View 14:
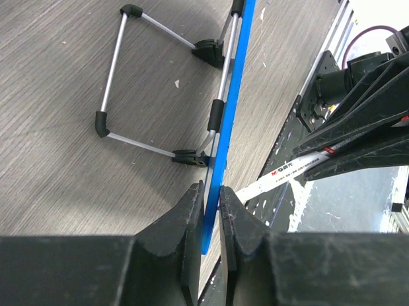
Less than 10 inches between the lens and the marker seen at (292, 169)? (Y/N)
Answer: Y
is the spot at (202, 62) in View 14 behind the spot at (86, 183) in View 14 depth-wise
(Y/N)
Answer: Y
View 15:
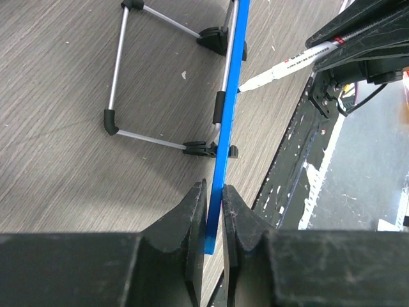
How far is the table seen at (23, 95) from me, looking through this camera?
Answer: Roughly 9.9 inches from the viewpoint.
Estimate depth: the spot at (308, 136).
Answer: Roughly 19.3 inches from the viewpoint.
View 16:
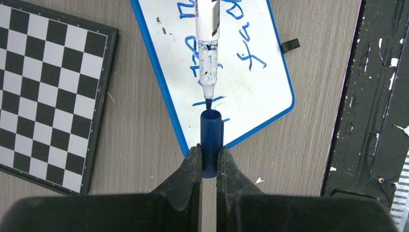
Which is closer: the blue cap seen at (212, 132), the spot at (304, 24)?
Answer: The blue cap seen at (212, 132) is closer.
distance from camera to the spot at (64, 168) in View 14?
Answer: That's 10.8 inches.
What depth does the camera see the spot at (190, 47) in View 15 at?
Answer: The depth is 14.0 inches.
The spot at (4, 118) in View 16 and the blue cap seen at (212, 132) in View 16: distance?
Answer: I get 19.9 inches.
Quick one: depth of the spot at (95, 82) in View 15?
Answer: It's about 11.3 inches away.
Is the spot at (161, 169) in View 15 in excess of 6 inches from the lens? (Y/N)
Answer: Y
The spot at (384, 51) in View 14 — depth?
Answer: I'd estimate 29.8 inches.
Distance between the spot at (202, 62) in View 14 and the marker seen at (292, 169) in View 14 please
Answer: Best guess: 10.1 inches.
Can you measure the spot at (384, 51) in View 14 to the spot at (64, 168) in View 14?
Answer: My estimate is 33.2 inches.
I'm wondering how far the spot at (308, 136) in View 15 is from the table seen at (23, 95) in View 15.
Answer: I get 16.7 inches.
